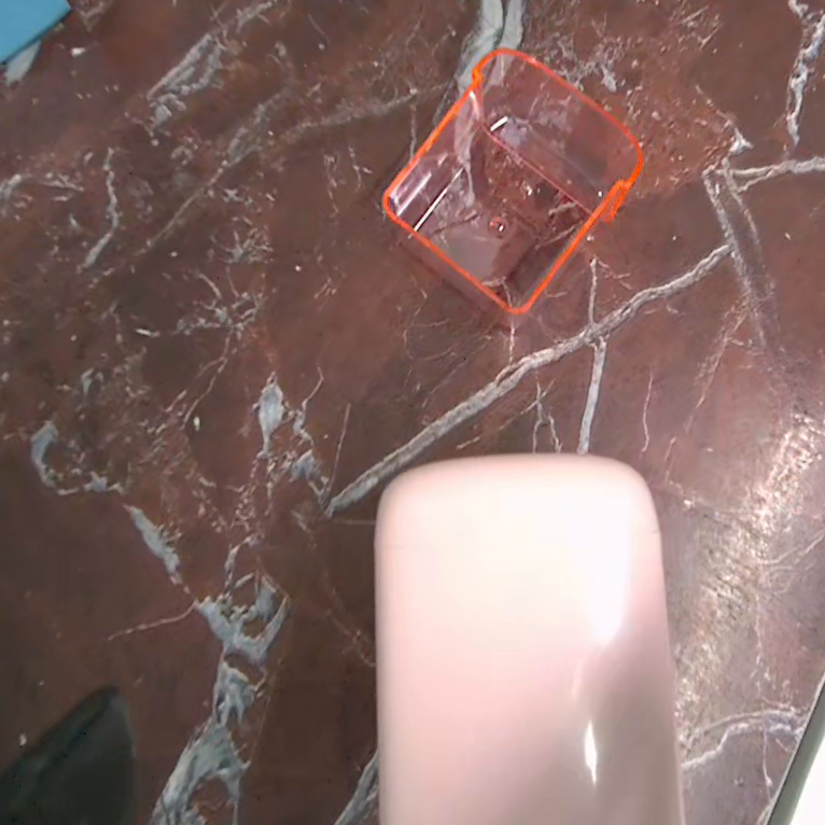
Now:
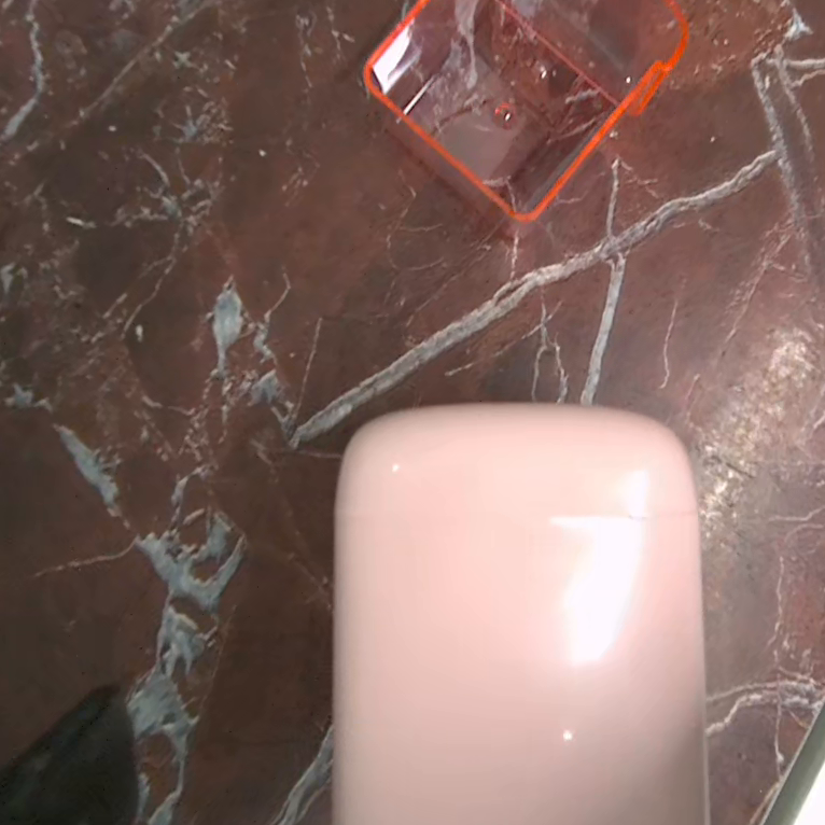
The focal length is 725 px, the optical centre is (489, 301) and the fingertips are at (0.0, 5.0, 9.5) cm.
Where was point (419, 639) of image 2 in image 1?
[444, 638]
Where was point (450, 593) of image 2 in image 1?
[468, 601]
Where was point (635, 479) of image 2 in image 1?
[617, 504]
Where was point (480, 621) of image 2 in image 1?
[493, 623]
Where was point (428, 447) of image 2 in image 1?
[444, 487]
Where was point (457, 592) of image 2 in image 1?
[473, 600]
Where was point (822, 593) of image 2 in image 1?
[796, 628]
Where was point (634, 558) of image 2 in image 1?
[619, 569]
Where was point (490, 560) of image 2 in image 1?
[499, 573]
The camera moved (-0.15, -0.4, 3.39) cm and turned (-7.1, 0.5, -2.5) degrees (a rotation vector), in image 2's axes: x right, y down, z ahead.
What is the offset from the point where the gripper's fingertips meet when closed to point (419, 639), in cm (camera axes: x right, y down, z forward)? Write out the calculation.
Same point in image 1: (444, 638)
Lens distortion: small
Without the rotation = (444, 638) rotated by (7.1, -0.5, 2.5) degrees = (428, 532)
Parallax in y = 532 - 639 = -107 px
Pixels from centre = 532 - 301 = 231 px
Depth = (focal length * move down - pixels from centre * move ahead) / parallax = (725 * (-0.4) - 231 * 3.39) / (-107) = (-290 - 783.09) / (-107) = -1073.09 / (-107) = 10.0 cm
Right of the camera ~ -1.0 cm
Down from the camera ~ 4.4 cm
From the fingertips = (right, down, depth) - fingertips = (-1.0, 4.4, 10.0) - (0.0, 5.0, 9.5) = (-1.0, -0.6, 0.5) cm
Is that point where the fingertips would close? maybe
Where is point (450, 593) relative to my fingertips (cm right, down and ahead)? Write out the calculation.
Same point in image 1: (468, 601)
Lens distortion: small
Without the rotation = (468, 601) rotated by (7.1, -0.5, 2.5) degrees = (452, 499)
Parallax in y = 499 - 593 = -94 px
Pixels from centre = 499 - 301 = 198 px
Depth = (focal length * move down - pixels from centre * move ahead) / parallax = (725 * (-0.4) - 198 * 3.39) / (-94) = (-290 - 671.22) / (-94) = -961.22 / (-94) = 10.2 cm
Right of the camera ~ -0.6 cm
Down from the camera ~ 3.9 cm
From the fingertips = (right, down, depth) - fingertips = (-0.6, 3.9, 10.2) - (0.0, 5.0, 9.5) = (-0.6, -1.1, 0.7) cm
Is that point where the fingertips would close? maybe
